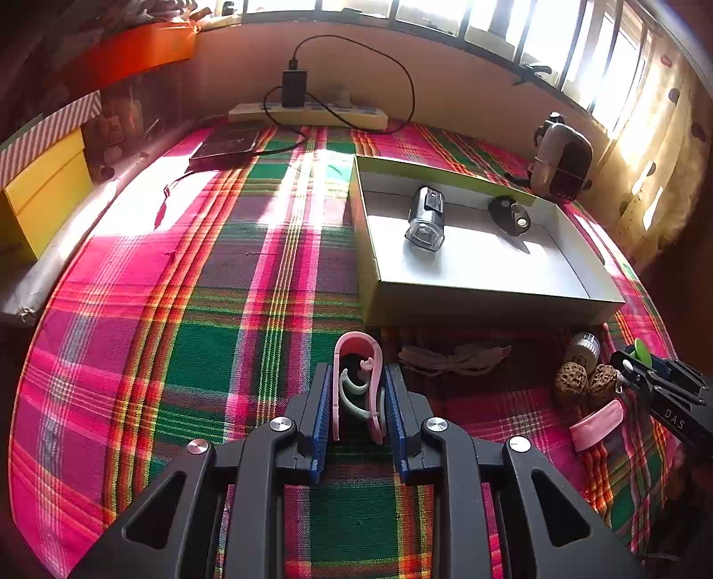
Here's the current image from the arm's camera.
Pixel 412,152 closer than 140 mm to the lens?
no
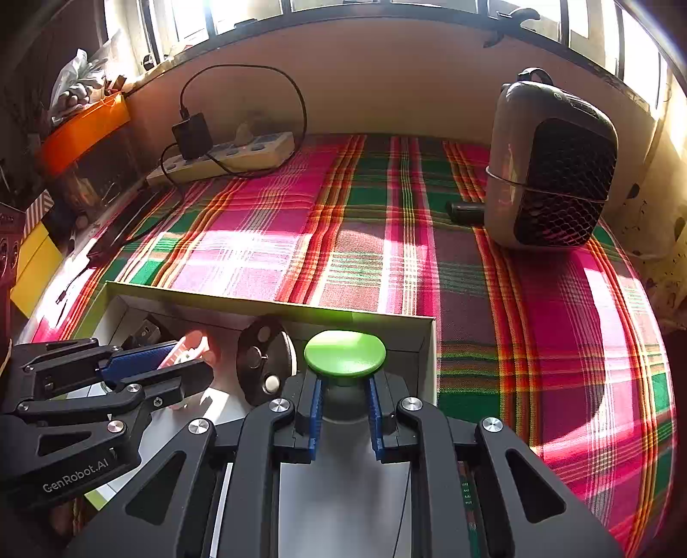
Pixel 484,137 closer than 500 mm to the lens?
yes
